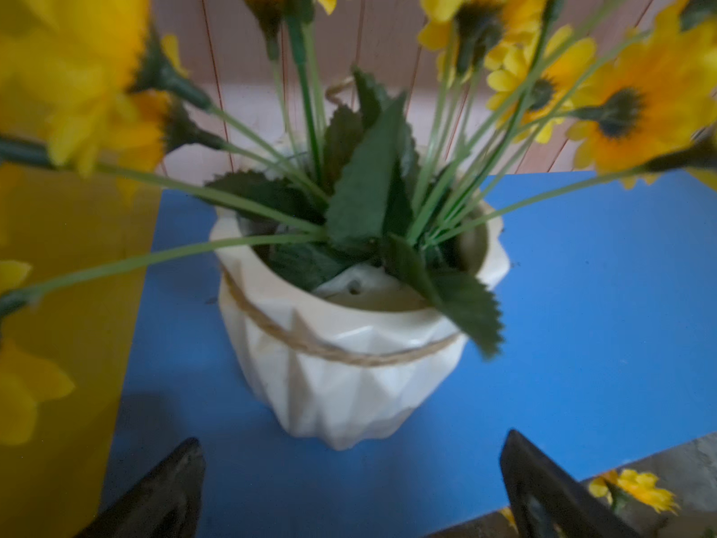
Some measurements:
Question: Depth to the point at x=525, y=422, please. Use centimeters. Answer in JSON.
Answer: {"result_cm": 14}

Question: Along the viewing direction, how far away is the point at x=613, y=424 in centimeters? Answer in JSON.
Answer: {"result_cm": 14}

Question: How far into the scene is the point at x=487, y=482, counting from the camera in centimeters? Answer in JSON.
Answer: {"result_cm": 12}

